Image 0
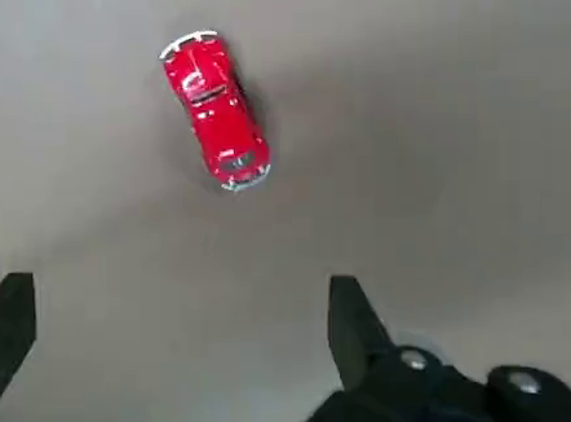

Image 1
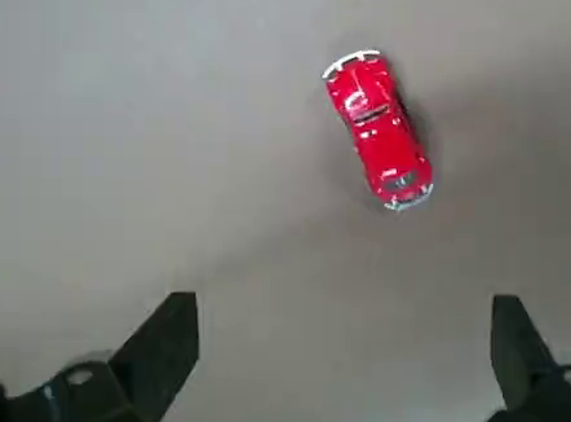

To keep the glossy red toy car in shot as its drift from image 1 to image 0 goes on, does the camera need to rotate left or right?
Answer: left
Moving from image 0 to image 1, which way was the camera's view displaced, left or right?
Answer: left
